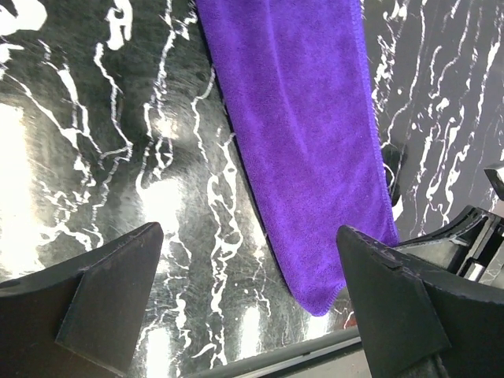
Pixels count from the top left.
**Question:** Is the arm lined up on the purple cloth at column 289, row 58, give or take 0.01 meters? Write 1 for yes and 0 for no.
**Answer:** 0

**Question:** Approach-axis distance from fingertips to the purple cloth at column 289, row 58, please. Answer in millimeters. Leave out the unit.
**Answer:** 160

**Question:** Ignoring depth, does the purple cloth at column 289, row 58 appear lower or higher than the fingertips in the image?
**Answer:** higher

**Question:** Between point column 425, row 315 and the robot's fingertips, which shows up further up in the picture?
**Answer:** the robot's fingertips

